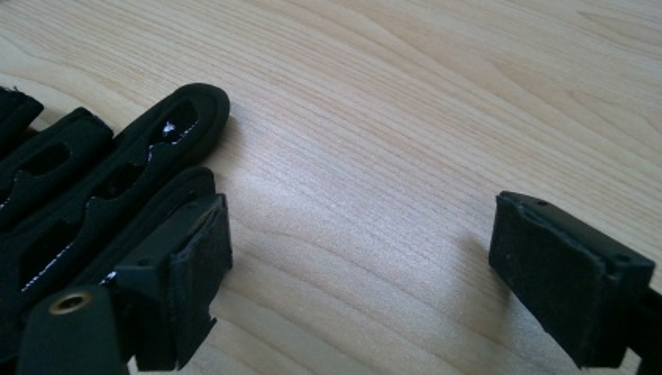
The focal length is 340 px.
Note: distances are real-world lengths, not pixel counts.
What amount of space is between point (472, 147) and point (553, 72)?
5.9cm

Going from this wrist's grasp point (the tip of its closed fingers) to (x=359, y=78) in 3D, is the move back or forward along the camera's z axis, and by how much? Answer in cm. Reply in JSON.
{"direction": "forward", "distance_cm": 3.0}

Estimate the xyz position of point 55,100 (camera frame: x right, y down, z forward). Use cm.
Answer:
(-11.1, -3.5, 13.6)

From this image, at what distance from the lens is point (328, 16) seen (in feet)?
0.53

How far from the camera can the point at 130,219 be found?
10.1cm

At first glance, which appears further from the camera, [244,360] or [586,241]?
[244,360]

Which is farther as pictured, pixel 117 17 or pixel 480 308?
pixel 117 17

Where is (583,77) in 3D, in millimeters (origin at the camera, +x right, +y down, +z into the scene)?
(108, -47, 143)

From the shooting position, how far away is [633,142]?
12.7cm

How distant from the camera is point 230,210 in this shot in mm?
113

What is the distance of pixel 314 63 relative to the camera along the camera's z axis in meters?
0.15

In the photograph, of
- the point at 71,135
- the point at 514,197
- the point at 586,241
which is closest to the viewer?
the point at 586,241

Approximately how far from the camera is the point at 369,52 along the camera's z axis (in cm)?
15.0

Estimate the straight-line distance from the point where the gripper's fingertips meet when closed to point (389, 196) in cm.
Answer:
1.2

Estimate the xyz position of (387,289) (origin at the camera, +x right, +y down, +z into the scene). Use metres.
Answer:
(0.017, 0.030, 0.100)

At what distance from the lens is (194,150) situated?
111 mm

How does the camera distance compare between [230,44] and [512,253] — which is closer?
[512,253]

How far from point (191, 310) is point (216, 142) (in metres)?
0.07

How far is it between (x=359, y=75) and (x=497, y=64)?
0.198ft

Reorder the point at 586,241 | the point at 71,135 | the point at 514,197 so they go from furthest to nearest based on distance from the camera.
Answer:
the point at 71,135
the point at 514,197
the point at 586,241

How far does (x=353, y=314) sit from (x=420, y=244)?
0.099 feet

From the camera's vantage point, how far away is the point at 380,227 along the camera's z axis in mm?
110

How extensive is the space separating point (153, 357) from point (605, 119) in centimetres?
16.7

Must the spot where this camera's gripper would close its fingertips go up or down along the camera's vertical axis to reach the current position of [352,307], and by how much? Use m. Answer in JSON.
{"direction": "down", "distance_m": 0.028}

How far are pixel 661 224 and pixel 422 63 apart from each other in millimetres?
102

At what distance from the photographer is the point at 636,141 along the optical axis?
0.13 meters

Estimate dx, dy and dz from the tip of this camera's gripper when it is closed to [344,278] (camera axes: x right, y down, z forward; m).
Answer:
(-0.005, 0.021, -0.011)
